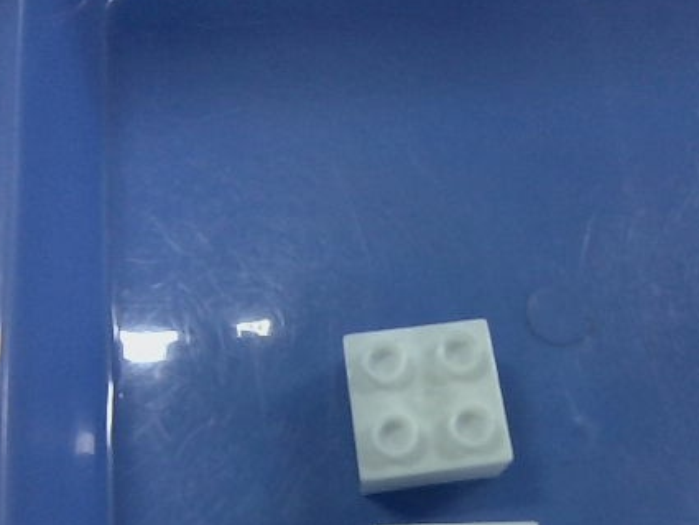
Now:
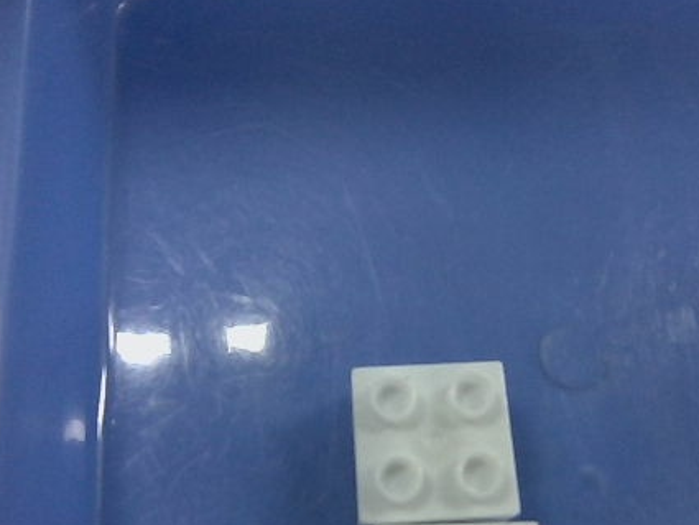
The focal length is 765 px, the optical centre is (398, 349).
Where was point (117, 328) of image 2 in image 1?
[120, 308]
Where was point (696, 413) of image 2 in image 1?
[681, 363]
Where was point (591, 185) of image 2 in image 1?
[571, 149]
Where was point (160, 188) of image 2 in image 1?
[155, 173]
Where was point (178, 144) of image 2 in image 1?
[171, 129]
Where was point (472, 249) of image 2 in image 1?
[458, 216]
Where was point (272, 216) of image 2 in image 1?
[264, 194]
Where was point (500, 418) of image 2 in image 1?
[489, 373]
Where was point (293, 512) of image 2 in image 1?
[296, 473]
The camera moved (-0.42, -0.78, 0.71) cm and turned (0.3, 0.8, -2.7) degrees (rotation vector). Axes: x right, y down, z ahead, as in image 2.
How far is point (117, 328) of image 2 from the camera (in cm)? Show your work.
Same point in image 1: (120, 308)
Lens distortion: small
Without the rotation = (120, 308) rotated by (-0.3, -0.8, 2.7) degrees = (110, 298)
Shift in y = 298 − 328 = -30 px
Pixels from centre = 298 − 349 = -51 px
Depth = (focal length × move down − pixels from centre × move ahead) ÷ shift = (765 × (-0.78) − (-51) × 0.71) ÷ (-30) = (-596.7 − (-36.21)) ÷ (-30) = -560.49 ÷ (-30) = 18.7 cm
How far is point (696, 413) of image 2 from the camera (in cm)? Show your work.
Same point in image 1: (681, 363)
Lens distortion: small
Without the rotation = (681, 363) rotated by (-0.3, -0.8, 2.7) degrees = (668, 380)
Shift in y = 380 − 413 = -33 px
Pixels from centre = 380 − 349 = 31 px
Depth = (focal length × move down − pixels from centre × move ahead) ÷ shift = (765 × (-0.78) − 31 × 0.71) ÷ (-33) = (-596.7 − 22.01) ÷ (-33) = -618.71 ÷ (-33) = 18.7 cm
